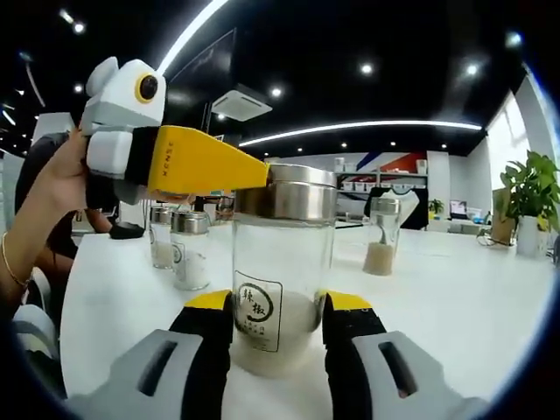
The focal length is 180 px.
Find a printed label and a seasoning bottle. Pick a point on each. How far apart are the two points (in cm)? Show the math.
Printed label: at (257, 312), depth: about 8.3 cm
Seasoning bottle: at (282, 262), depth: about 8.0 cm
Gap across the image: about 3.1 cm
Depth gap = 8.3 - 8.0 = 0.3 cm
Distance = sqrt(gap across the image^2 + depth gap^2) = sqrt(3.1^2 + 0.3^2) = 3.1 cm
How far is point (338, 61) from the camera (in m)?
1.979
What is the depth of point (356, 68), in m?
2.043
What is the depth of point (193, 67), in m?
0.643
